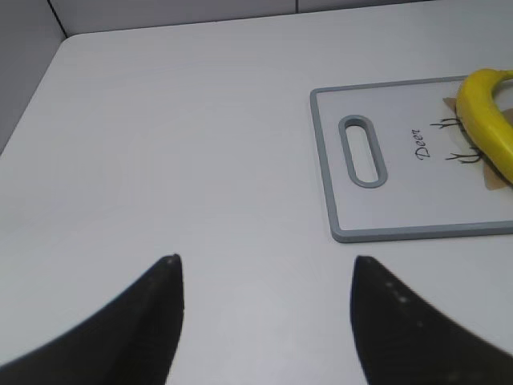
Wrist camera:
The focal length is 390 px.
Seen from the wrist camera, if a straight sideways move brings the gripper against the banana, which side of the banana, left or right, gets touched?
left
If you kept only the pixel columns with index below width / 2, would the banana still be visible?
no
